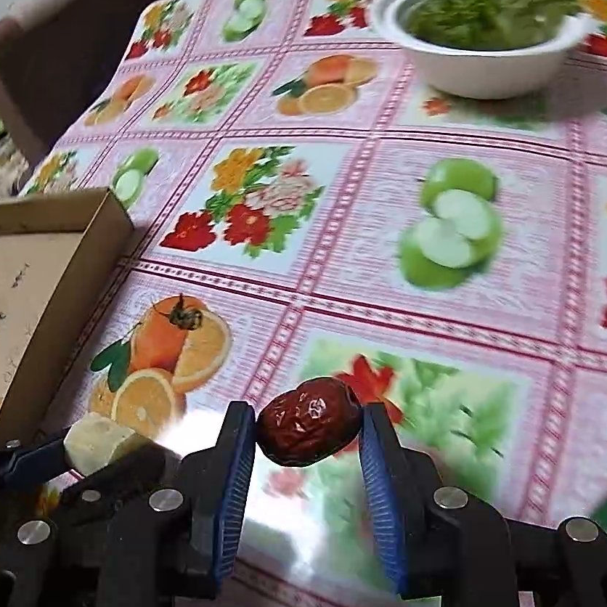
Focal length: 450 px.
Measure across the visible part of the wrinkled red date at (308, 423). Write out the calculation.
Actual span ≈ 2.1 cm
Endpoints: (291, 390), (325, 456)
Span in the image = √((325 - 291)² + (456 - 390)²) = 74 px
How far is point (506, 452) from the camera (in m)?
0.147
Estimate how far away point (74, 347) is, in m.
0.242
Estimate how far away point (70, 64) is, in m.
1.143
